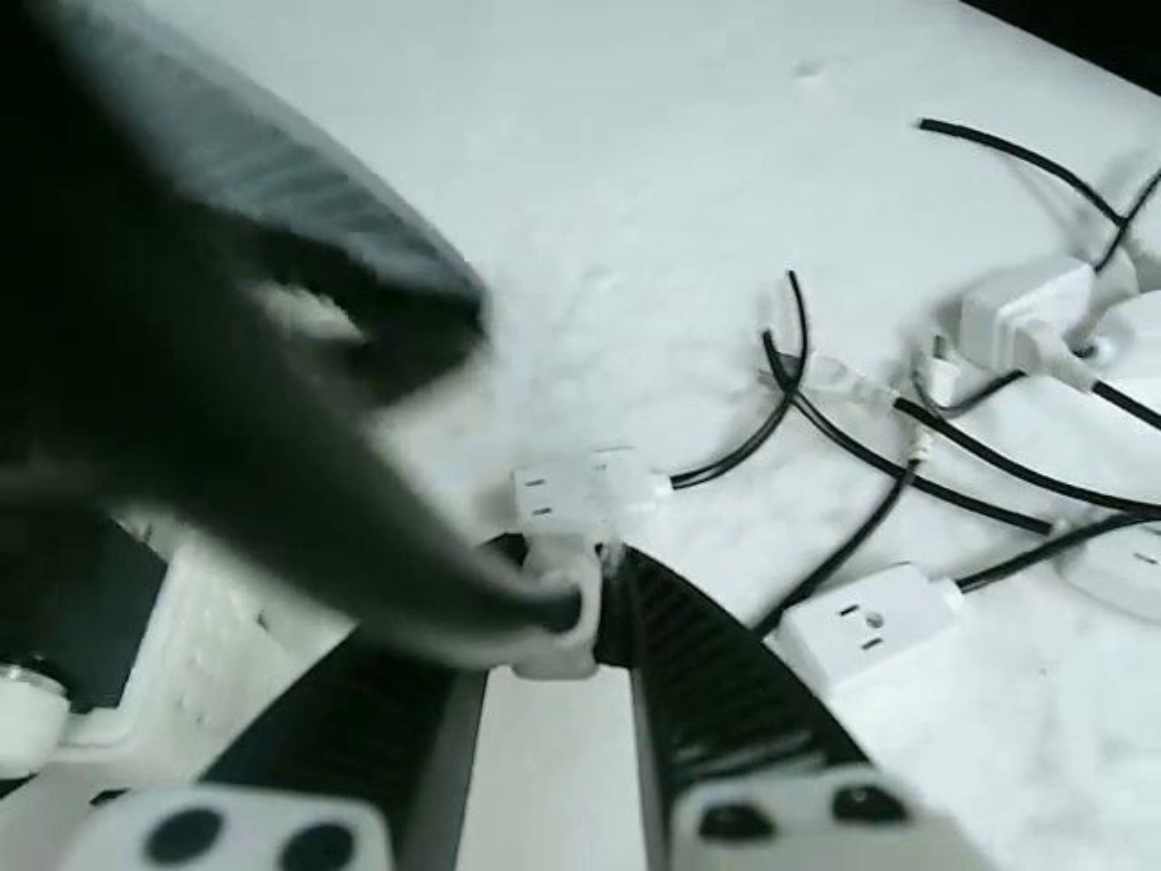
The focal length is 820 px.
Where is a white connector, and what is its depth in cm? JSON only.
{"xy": [1022, 316], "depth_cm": 30.4}
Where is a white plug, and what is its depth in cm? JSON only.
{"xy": [844, 634], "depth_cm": 25.0}
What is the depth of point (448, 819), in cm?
9.5
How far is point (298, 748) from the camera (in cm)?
8.5
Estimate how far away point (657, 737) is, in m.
0.090
